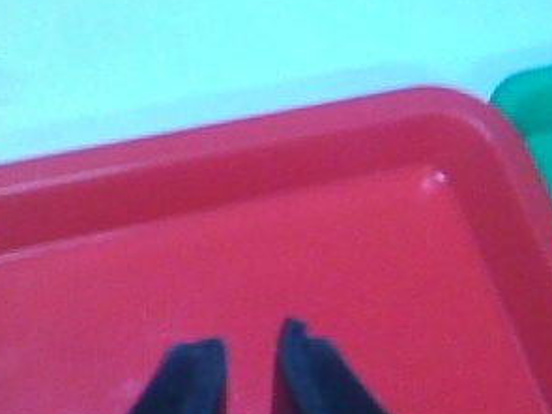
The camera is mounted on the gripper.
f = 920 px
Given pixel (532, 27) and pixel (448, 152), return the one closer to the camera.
Pixel (448, 152)
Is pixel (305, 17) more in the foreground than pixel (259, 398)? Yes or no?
No
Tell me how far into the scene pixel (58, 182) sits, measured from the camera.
0.336 m
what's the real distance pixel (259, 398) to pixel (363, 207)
0.094 m
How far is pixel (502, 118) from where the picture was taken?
0.381 m
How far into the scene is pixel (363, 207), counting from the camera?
0.389 m
